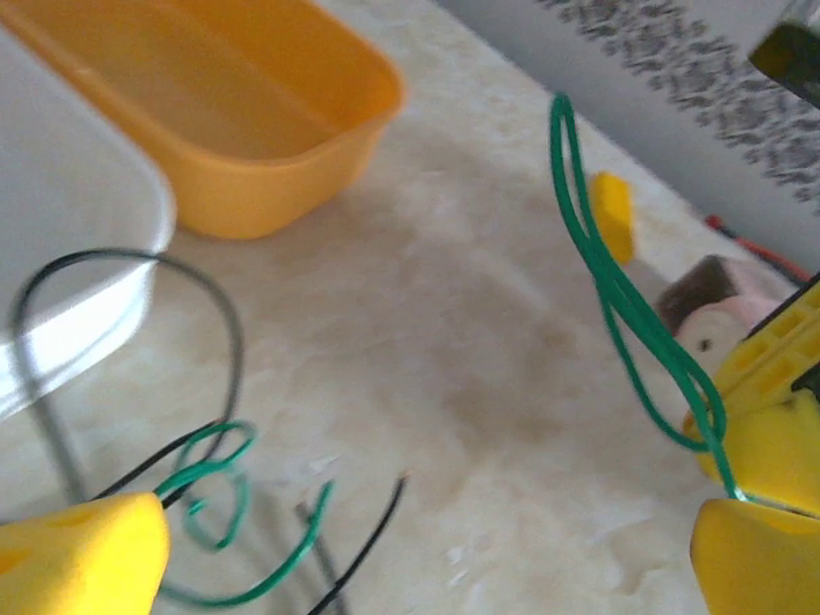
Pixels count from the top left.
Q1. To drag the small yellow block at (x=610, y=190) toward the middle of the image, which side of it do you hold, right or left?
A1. left

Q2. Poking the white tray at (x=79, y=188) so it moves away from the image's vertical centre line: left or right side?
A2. right

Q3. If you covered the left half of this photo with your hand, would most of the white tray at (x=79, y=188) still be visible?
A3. no

